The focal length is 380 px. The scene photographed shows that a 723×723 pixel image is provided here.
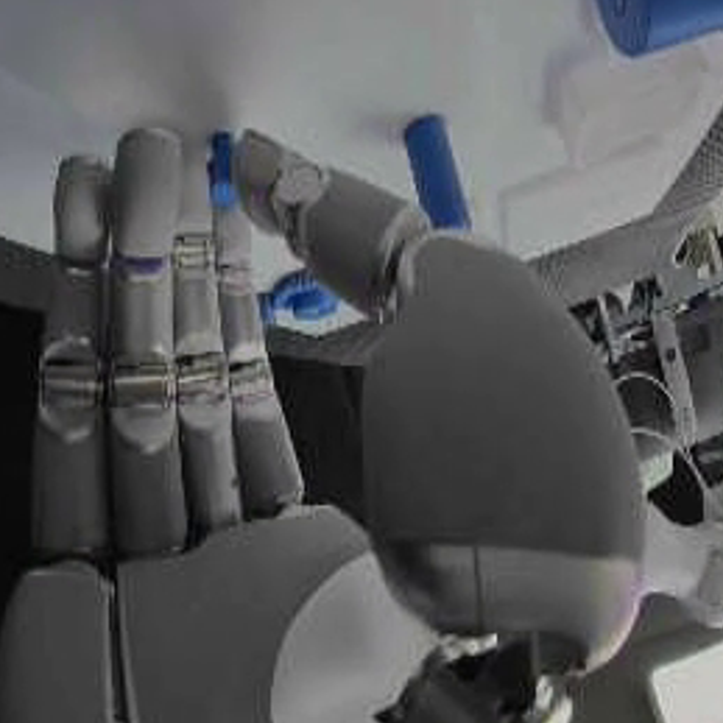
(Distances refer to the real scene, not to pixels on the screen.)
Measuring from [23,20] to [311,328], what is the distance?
35.4cm

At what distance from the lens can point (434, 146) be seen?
0.396 ft

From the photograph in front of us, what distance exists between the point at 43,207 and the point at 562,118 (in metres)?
0.246

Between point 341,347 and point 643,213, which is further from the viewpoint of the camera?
point 341,347

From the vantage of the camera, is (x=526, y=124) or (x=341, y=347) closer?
(x=526, y=124)

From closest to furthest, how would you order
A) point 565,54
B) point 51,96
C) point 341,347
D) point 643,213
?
point 51,96
point 565,54
point 643,213
point 341,347

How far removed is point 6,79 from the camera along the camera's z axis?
65 millimetres

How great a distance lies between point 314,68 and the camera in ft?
0.342

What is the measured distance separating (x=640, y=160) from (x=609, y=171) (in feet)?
0.082

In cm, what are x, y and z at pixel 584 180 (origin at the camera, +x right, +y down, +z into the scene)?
(14.3, -8.5, 20.2)

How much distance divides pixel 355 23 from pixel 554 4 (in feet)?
0.230

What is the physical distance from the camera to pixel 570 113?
0.146 metres

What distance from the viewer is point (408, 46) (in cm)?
10.4

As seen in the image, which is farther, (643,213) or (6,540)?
(643,213)

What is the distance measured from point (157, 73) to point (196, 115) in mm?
21

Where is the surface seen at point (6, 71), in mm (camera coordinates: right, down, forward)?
(-105, -66, 63)

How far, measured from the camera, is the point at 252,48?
91 millimetres

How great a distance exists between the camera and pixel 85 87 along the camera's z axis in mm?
82

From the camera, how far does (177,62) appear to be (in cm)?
8.7

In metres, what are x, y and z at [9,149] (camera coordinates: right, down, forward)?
(-0.129, -0.059, 0.088)

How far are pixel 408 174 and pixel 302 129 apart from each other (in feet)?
0.208

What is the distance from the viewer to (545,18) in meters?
0.100

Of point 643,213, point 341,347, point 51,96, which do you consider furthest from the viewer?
point 341,347
